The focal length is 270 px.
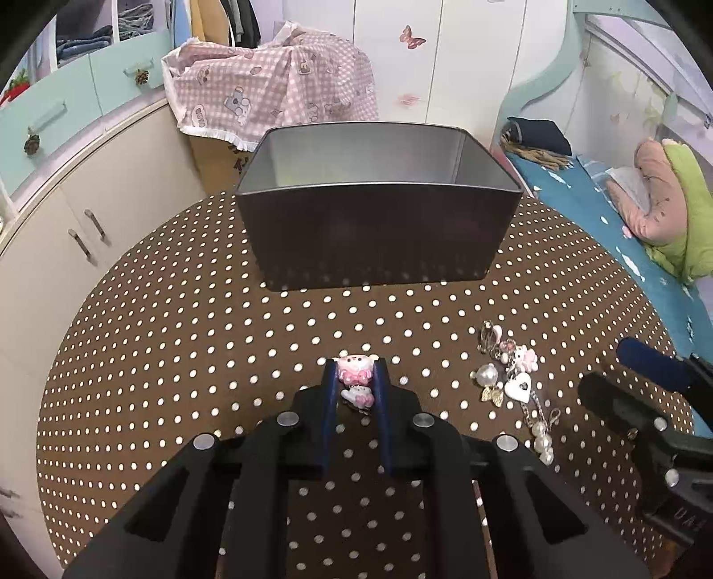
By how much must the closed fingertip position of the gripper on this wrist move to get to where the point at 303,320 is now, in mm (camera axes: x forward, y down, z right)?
(20, -23, -30)

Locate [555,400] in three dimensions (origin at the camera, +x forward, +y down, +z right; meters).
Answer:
(0.118, 0.057, 0.112)

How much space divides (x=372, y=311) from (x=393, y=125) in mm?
132

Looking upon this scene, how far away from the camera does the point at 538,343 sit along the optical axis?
0.460 feet

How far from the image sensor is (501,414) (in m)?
0.117

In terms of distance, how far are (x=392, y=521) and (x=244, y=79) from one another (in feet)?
2.859

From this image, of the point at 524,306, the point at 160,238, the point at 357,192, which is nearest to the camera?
the point at 357,192

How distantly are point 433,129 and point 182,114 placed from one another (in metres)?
0.855

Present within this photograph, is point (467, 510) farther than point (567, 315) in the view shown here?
No

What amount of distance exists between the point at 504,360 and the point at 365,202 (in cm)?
10.6

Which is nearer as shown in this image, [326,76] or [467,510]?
[467,510]

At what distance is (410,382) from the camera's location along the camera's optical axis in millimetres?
129

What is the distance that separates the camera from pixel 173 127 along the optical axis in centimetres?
62.0

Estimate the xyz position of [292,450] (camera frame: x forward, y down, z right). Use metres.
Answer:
(0.070, 0.044, -0.019)

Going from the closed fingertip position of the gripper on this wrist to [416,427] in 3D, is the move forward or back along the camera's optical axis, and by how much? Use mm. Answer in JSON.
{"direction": "back", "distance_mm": 55}

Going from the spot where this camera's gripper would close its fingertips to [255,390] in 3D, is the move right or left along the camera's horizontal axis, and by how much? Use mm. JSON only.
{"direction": "left", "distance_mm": 51}

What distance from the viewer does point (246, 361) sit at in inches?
5.29

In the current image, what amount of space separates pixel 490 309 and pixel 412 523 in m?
0.126

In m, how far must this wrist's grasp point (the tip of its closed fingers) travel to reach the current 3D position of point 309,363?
0.025

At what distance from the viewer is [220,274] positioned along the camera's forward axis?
0.558 ft

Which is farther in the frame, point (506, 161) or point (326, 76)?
point (506, 161)

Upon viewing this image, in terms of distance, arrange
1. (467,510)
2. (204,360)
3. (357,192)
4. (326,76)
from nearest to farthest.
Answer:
1. (467,510)
2. (357,192)
3. (204,360)
4. (326,76)

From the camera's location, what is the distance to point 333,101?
740 millimetres

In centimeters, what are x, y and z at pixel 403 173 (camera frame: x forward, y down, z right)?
(20.1, -9.9, 3.6)

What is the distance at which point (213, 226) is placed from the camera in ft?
0.664

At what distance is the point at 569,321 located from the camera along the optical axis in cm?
14.9

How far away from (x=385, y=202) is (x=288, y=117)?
0.649m
